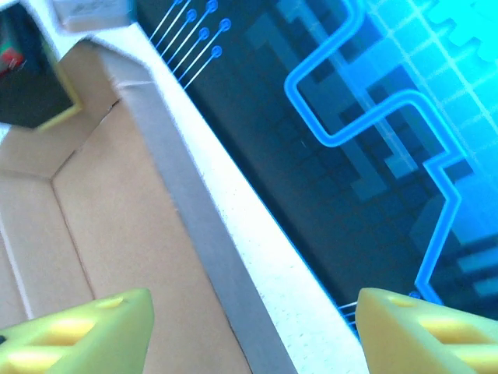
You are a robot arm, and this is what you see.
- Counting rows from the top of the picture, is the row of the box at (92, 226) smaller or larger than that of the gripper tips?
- smaller
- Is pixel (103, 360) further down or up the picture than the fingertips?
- down
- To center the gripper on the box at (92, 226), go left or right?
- left
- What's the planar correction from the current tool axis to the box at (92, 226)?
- left 14.7 centimetres / down 8.0 centimetres
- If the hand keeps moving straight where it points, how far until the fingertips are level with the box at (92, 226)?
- ~16.6 centimetres
